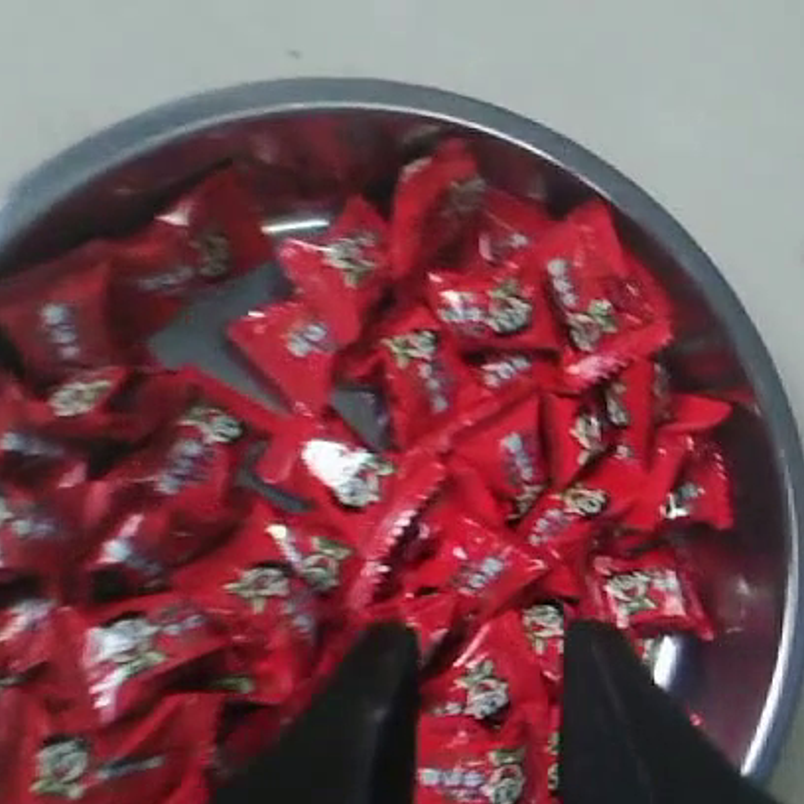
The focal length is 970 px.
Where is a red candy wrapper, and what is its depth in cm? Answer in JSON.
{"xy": [205, 241], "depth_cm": 24.3}
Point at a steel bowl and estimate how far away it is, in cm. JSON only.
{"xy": [332, 136], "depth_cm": 24.5}
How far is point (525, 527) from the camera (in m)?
0.262
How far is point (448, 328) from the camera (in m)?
0.258
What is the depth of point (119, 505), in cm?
21.9
